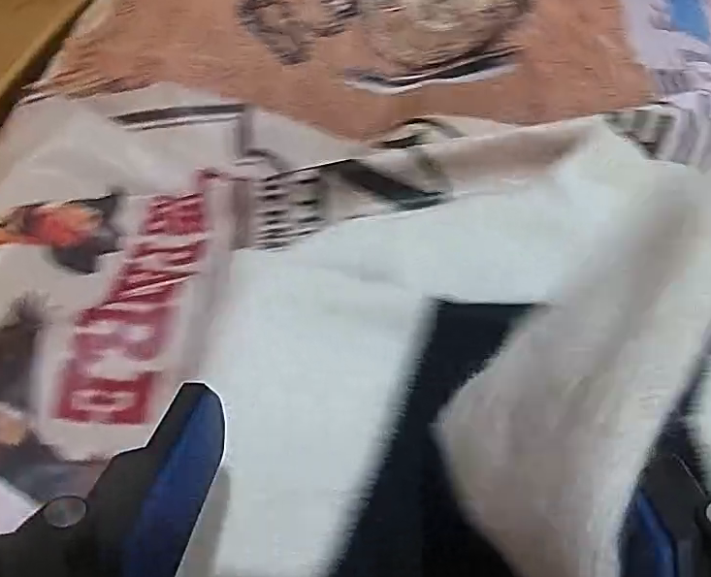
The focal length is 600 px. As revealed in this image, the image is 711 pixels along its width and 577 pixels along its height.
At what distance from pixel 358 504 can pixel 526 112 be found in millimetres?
263

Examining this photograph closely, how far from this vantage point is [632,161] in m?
0.27

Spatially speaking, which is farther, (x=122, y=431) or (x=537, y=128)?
(x=537, y=128)

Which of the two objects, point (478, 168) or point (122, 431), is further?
point (478, 168)

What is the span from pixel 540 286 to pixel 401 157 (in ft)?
0.32

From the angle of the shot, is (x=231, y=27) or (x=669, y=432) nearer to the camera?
(x=669, y=432)

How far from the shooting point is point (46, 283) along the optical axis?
9.38 inches

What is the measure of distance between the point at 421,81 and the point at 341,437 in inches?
11.00

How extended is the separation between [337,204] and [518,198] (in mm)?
85

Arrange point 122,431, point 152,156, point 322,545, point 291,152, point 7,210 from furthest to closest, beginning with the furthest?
point 291,152, point 152,156, point 7,210, point 122,431, point 322,545

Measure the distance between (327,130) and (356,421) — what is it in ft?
0.75

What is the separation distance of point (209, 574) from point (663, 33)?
1.541ft

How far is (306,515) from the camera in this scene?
6.35 inches

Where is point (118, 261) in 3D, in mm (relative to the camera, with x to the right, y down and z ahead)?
(-112, -11, 266)

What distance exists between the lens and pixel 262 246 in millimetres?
223

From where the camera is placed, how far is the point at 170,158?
1.037 feet

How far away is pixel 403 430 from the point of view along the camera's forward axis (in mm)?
180

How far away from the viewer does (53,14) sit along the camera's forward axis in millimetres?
430

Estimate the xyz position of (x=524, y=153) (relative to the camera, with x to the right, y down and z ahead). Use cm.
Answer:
(8.1, -6.4, 27.3)

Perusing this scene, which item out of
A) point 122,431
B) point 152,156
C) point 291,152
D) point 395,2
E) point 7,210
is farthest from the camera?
point 395,2

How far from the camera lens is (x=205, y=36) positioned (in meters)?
0.36

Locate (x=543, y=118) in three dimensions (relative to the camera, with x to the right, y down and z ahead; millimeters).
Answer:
(111, -100, 331)

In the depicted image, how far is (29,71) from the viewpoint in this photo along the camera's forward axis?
1.321 ft
